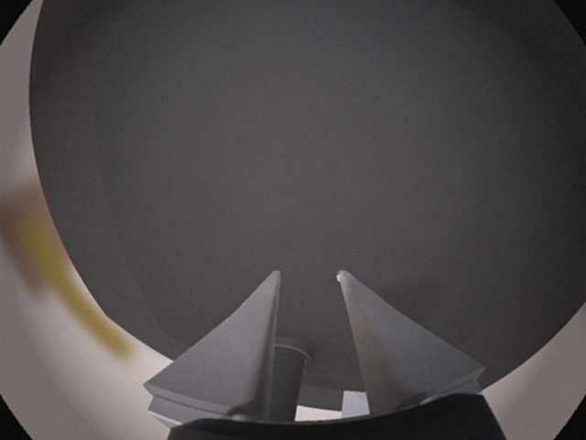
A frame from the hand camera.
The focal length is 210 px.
How far from the camera would you say the point at (183, 175) is?
Answer: 21.9cm
What's the camera-distance offset of the point at (453, 156) beyond the point at (357, 23)?
Answer: 3.5cm
which one is more distant the point at (303, 8) or the point at (476, 162)
Answer: The point at (476, 162)
What's the depth to the point at (397, 253)?
Answer: 21.1cm
I'd like to know the distance between the point at (453, 156) and the point at (303, 8).
Answer: 18.6cm
Report the depth value at the point at (385, 5).
Answer: 9.9cm
Roughly how far is the point at (476, 162) from the point at (385, 5) in the actual scene?
Answer: 16.5cm
